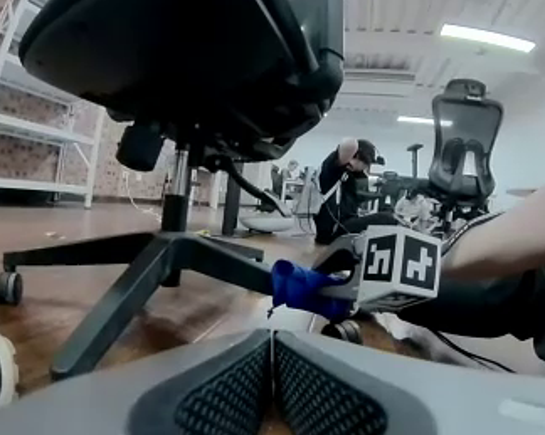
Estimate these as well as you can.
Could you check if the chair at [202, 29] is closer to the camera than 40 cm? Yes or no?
yes
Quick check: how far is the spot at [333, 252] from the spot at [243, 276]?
Best guess: 17.1 cm.
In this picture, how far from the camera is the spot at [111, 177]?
Roughly 276.3 cm from the viewpoint.
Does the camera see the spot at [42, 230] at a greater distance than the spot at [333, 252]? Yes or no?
yes
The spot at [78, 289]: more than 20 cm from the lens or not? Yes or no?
yes
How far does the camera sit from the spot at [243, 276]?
45.3 cm, roughly.
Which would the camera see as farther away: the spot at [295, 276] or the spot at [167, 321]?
The spot at [167, 321], I'd say.
